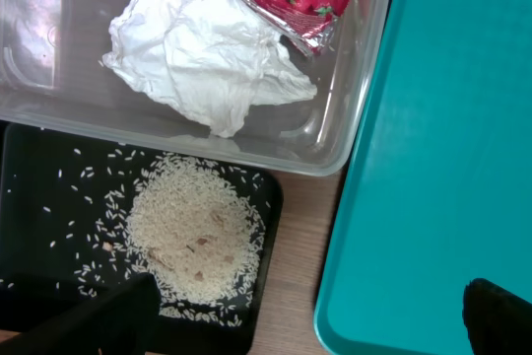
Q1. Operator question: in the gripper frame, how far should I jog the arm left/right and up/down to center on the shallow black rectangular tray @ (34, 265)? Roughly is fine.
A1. Move the gripper 271 mm left and 140 mm down.

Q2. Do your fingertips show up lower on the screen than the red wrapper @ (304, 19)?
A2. Yes.

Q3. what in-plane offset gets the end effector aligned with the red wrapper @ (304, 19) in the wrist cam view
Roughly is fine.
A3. Just 7 mm left and 74 mm up.

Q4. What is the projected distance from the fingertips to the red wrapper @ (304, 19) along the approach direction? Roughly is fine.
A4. 216 mm from the fingertips.

